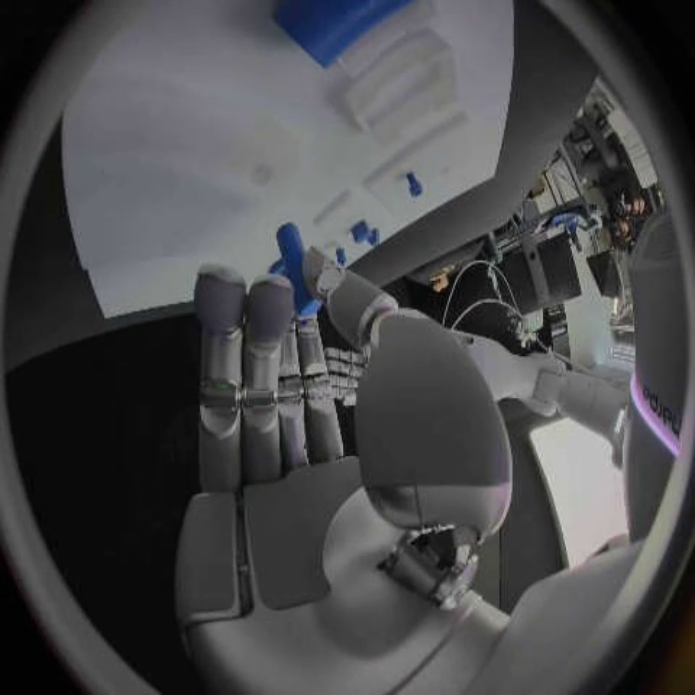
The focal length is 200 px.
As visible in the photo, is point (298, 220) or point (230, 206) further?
point (298, 220)

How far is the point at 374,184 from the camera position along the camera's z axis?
17.2cm

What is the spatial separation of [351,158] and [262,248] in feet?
0.416

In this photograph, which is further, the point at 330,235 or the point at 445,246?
the point at 445,246

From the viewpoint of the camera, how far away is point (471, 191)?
23.8 cm

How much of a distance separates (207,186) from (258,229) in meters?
0.073

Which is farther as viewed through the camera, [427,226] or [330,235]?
[427,226]

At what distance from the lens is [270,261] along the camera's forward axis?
238 mm

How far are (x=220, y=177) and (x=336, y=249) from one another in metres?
0.185

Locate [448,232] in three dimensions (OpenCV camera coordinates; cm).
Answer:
(25.5, -22.1, 39.8)

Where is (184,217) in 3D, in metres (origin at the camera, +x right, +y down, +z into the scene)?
(-0.119, -0.078, 0.106)

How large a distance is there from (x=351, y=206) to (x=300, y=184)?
0.241 feet

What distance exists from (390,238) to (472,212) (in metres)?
0.194

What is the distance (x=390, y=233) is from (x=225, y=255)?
0.842 feet

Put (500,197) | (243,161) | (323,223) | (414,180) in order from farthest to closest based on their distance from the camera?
(500,197), (323,223), (414,180), (243,161)

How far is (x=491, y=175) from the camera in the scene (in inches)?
7.58

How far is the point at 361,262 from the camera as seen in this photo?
1.371 ft

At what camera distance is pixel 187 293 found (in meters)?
0.198

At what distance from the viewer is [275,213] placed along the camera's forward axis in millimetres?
161

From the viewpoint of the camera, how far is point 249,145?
0.089 m

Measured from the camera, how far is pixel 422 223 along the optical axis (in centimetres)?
31.9

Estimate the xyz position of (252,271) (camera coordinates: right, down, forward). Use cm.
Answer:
(-12.0, -8.1, 23.8)

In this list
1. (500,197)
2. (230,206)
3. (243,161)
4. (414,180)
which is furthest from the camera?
(500,197)
